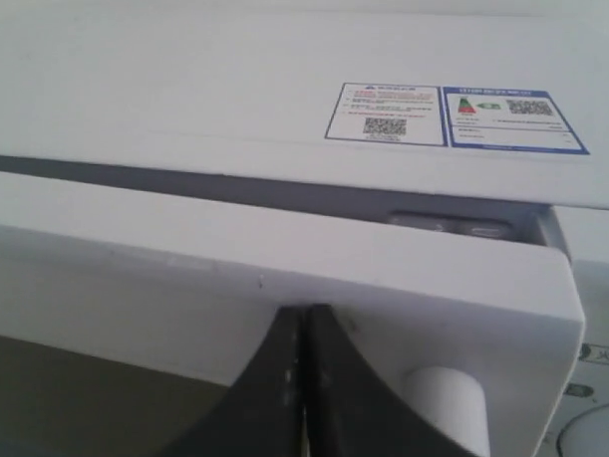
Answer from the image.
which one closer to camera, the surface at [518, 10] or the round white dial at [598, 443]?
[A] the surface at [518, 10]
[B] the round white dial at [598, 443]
B
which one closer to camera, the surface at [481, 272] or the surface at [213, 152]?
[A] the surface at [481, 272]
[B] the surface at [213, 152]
A
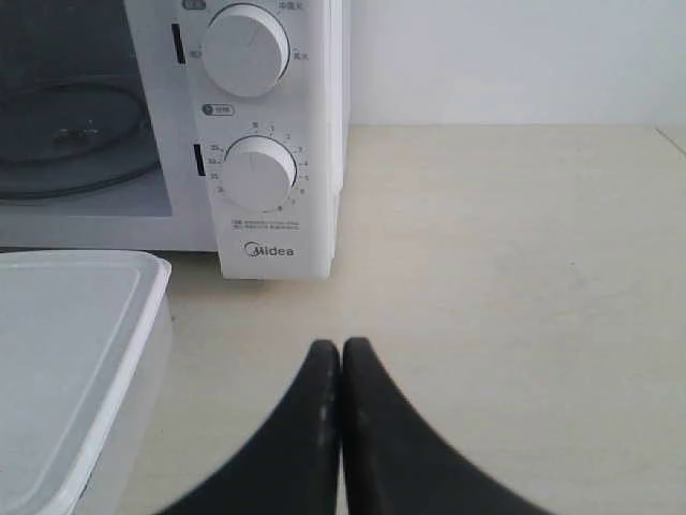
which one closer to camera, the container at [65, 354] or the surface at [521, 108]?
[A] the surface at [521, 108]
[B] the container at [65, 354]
B
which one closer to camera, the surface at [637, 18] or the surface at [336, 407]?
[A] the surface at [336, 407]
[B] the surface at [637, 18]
A
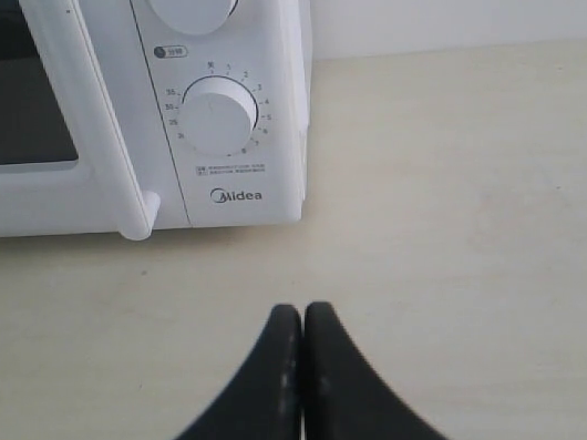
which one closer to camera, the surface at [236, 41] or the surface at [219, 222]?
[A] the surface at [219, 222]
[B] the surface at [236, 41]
B
